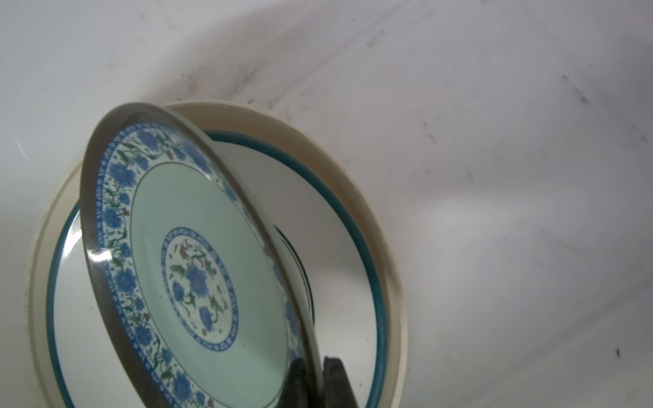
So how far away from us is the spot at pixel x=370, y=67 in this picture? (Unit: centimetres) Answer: 18.1
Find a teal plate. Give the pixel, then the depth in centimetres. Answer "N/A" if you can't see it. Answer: x=203, y=279, 13.4 cm
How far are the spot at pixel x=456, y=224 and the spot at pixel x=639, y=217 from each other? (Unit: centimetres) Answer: 8.6
